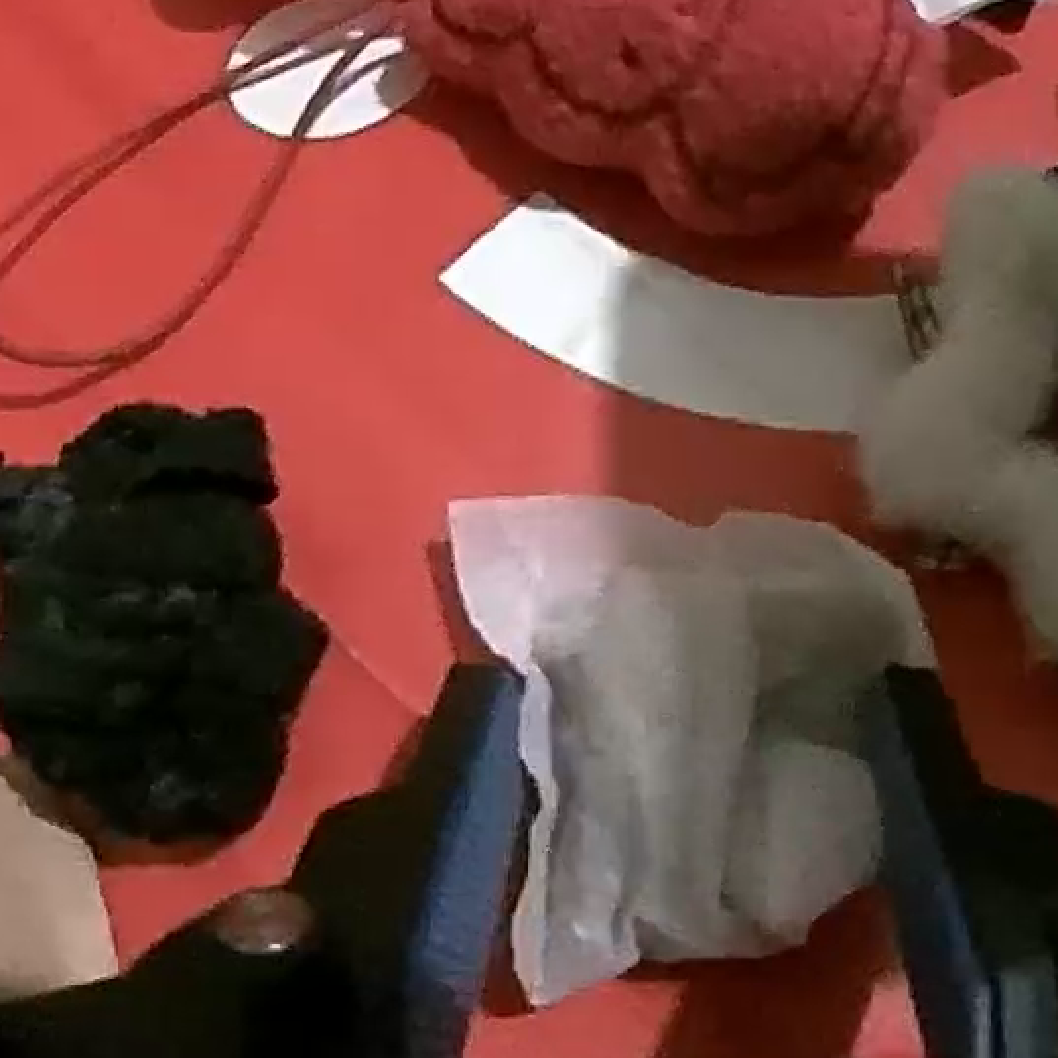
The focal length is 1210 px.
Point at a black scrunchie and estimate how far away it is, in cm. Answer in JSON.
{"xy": [154, 657], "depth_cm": 10.6}
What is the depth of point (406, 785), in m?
0.099
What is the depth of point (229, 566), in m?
0.116
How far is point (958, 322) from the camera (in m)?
0.141
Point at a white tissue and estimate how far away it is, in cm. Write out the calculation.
Location: (690, 664)
Edges: (679, 521), (745, 954)
Apparent size = sqrt((745 - 679)**2 + (954 - 521)**2) = 438 px
Real size ~ 4.6 cm
Distance = focal length * real size / apparent size = 1210 * 4.6 / 438 = 12.7 cm
